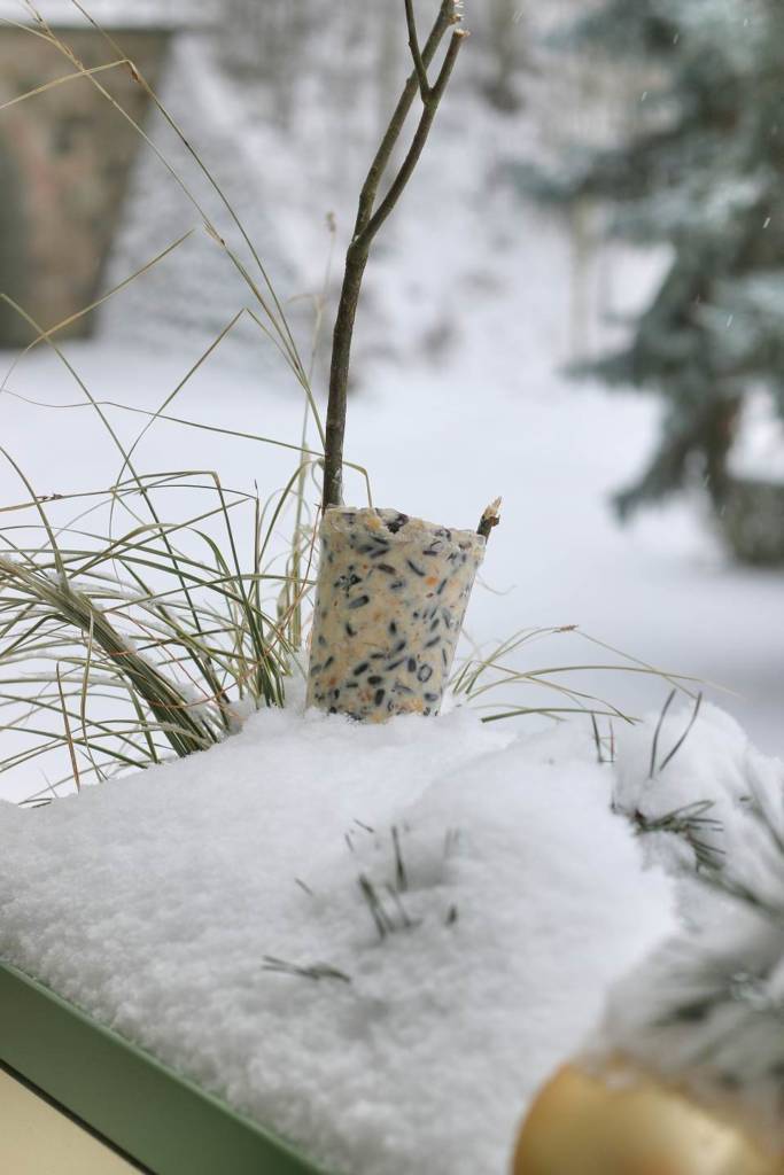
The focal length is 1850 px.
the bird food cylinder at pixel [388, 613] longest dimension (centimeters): 10
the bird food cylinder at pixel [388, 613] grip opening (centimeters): 7
